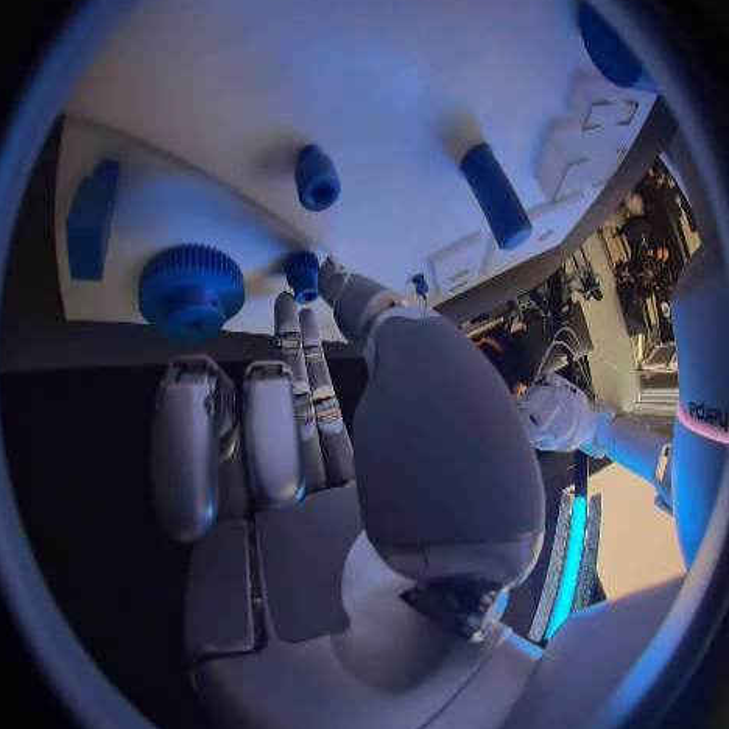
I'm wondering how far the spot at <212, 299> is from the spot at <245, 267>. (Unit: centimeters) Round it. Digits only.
3
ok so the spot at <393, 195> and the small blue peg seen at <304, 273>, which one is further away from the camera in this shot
small blue peg seen at <304, 273>
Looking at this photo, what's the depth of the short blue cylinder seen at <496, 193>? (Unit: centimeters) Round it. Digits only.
7
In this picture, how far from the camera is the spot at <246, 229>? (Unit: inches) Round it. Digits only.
3
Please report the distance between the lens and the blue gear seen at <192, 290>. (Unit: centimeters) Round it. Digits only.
8
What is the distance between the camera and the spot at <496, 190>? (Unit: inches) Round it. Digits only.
3
